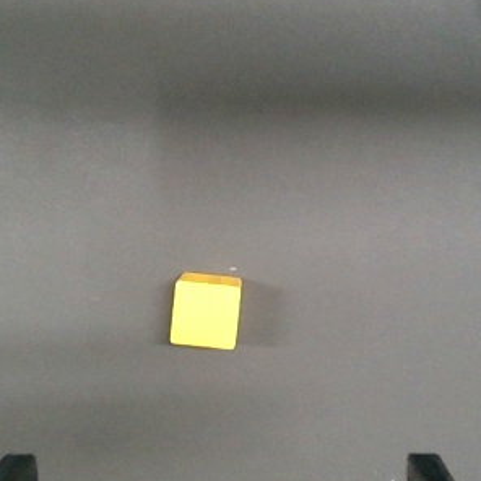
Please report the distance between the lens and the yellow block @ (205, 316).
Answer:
48.6 cm.
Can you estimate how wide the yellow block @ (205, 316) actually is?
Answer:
5.0 cm.
